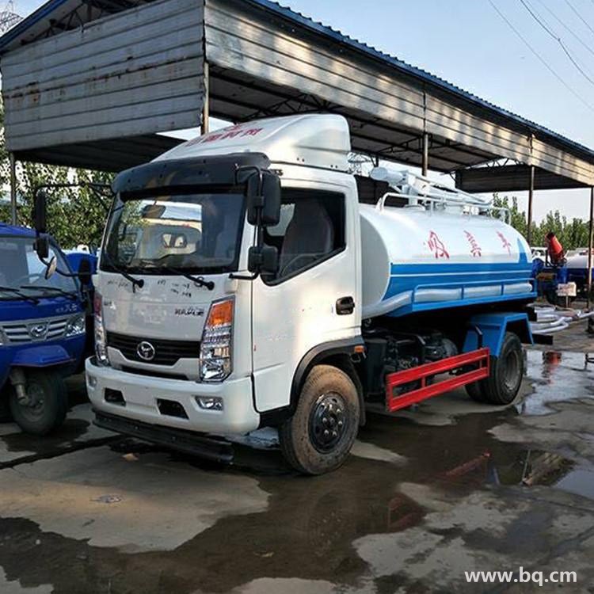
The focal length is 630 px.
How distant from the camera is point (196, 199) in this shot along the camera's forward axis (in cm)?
479

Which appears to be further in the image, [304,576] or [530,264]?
[530,264]

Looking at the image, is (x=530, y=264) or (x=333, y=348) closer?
(x=333, y=348)

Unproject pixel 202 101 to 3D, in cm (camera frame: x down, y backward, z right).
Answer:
(-225, -728, -109)

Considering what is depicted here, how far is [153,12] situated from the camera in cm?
777

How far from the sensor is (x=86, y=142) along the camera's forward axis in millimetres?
9148

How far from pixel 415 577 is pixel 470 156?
573 inches

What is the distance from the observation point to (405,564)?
12.3 feet

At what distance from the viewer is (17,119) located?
10.2m

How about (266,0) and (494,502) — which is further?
(266,0)

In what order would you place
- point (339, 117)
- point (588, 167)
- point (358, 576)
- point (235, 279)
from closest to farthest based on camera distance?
point (358, 576) < point (235, 279) < point (339, 117) < point (588, 167)

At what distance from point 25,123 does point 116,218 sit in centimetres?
591

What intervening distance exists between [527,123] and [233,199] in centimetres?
1168

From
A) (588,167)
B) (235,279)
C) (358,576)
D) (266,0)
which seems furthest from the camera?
(588,167)

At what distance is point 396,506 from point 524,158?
40.2ft

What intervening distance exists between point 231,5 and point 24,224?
1153 cm

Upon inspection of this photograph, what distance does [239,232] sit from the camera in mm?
4543

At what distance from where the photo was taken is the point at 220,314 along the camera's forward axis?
4430 millimetres

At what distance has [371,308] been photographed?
5.90 metres

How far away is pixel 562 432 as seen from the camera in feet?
21.7

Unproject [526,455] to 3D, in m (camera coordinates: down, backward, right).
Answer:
(1.47, -5.89, 2.14)

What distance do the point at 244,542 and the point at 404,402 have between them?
246cm

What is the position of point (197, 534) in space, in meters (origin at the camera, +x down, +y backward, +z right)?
(1.57, -4.17, -0.66)
